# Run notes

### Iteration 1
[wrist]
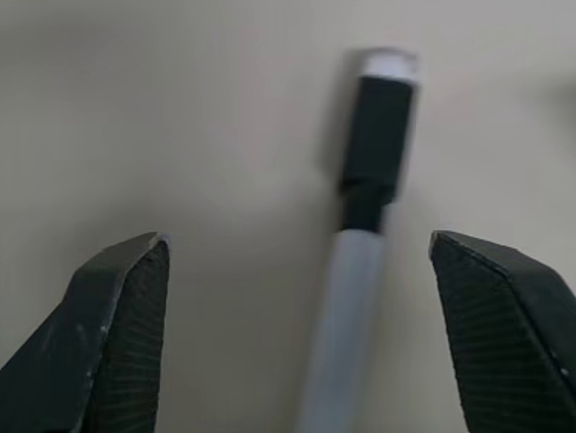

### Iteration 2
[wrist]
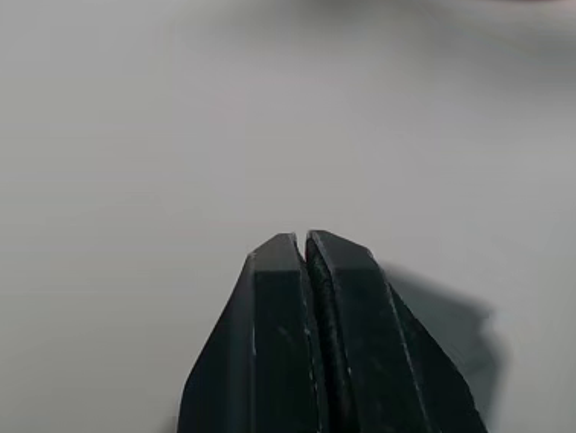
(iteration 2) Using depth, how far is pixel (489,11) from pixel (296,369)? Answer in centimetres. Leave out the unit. 36.3
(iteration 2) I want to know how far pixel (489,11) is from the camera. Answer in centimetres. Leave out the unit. 37.4
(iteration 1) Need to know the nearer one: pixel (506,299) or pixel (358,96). pixel (506,299)
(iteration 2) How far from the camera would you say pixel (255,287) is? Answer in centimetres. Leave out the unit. 7.5
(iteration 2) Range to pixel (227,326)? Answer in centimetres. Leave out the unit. 7.1
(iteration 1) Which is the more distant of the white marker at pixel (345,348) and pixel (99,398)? white marker at pixel (345,348)
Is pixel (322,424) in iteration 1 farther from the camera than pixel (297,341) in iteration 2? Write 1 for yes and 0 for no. 1
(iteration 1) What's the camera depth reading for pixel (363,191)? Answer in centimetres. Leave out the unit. 12.4
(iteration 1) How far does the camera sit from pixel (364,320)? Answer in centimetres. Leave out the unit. 11.7
